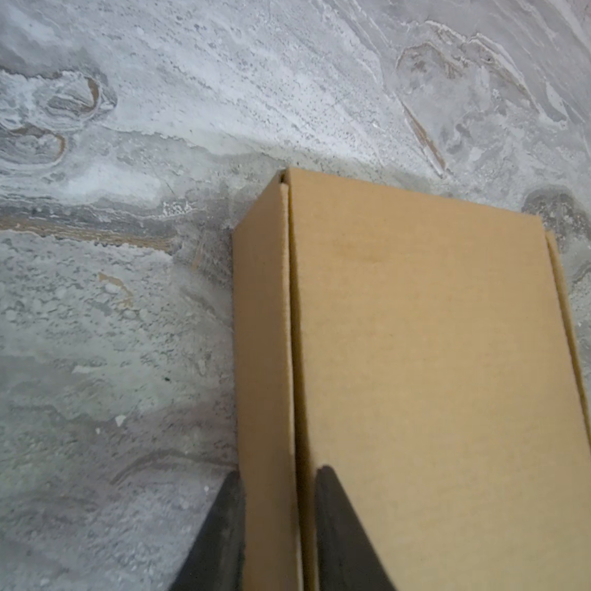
The in-plane displacement between the gripper axis and the box located at (405, 351) amounts to 4 cm right and 2 cm up.
Along where the gripper points, the separation between its tips and the box located at (405, 351) is 3 cm.
